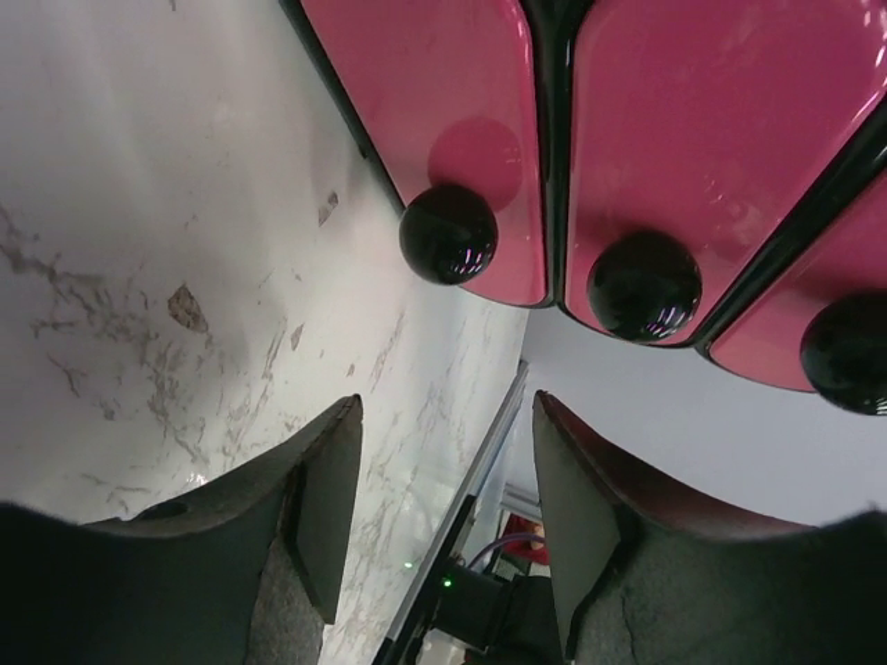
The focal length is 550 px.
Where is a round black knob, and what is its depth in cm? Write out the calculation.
Position in the image: (449, 233)
Opposite edges: (420, 194), (476, 277)
Size in the image = √((476 − 420)² + (277 − 194)²) = 100 px
True size ≈ 3.0 cm
Distance from the camera = focal length × true size ÷ size in the image = 550 × 3.0 ÷ 100 = 16.5 cm
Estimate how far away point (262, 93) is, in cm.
12.4
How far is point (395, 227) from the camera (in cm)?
21.3
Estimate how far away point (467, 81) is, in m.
0.115
